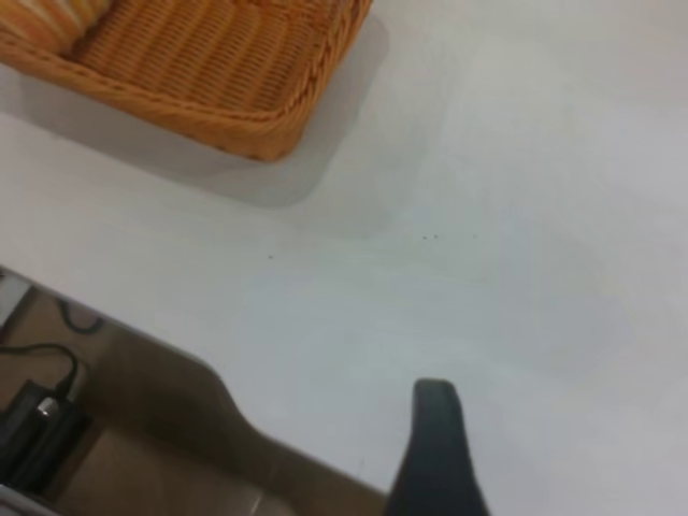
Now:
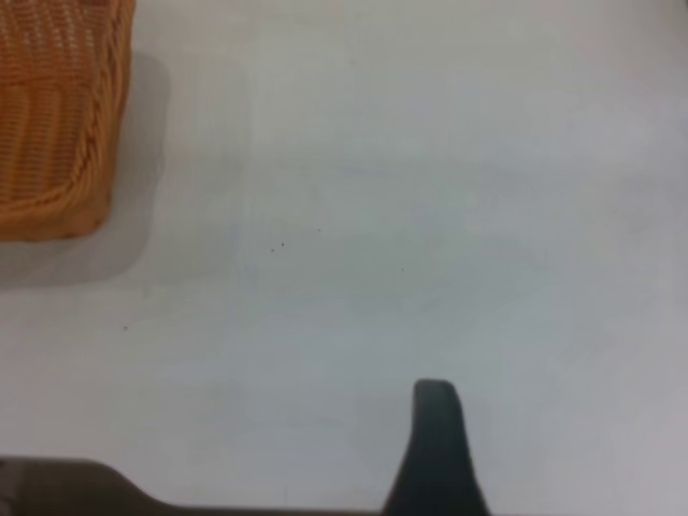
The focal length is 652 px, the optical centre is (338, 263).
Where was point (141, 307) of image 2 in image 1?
[291, 244]
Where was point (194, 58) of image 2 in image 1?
[419, 32]
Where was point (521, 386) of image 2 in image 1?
[625, 463]
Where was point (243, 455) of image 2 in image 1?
[335, 413]
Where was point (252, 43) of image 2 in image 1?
[478, 36]
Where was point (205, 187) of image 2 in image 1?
[386, 156]
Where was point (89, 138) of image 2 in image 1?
[311, 76]
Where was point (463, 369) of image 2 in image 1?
[572, 422]
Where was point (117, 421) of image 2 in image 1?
[236, 337]
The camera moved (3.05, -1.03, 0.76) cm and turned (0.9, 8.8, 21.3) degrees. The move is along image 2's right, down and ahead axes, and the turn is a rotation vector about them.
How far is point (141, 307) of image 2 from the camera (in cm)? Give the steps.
Same point in image 1: (291, 244)
Lens distortion: small
Without the rotation = (291, 244) rotated by (-0.9, -8.8, -21.3) degrees = (189, 291)
Shift in x = 189 - 141 = 48 px
Pixels from centre = 189 - 338 = -149 px
Depth = (focal length · move right - pixels from centre · move ahead) / shift = (652 · 3.05 - (-149) · 0.76) / 48 = (1988.6 - (-113.24)) / 48 = 2101.84 / 48 = 43.8 cm
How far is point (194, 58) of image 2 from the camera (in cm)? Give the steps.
Same point in image 1: (419, 32)
Lens distortion: small
Without the rotation = (419, 32) rotated by (-0.9, -8.8, -21.3) degrees = (233, 47)
Shift in x = 233 - 194 = 39 px
Pixels from centre = 233 - 338 = -105 px
Depth = (focal length · move right - pixels from centre · move ahead) / shift = (652 · 3.05 - (-105) · 0.76) / 39 = (1988.6 - (-79.8)) / 39 = 2068.4 / 39 = 53.0 cm
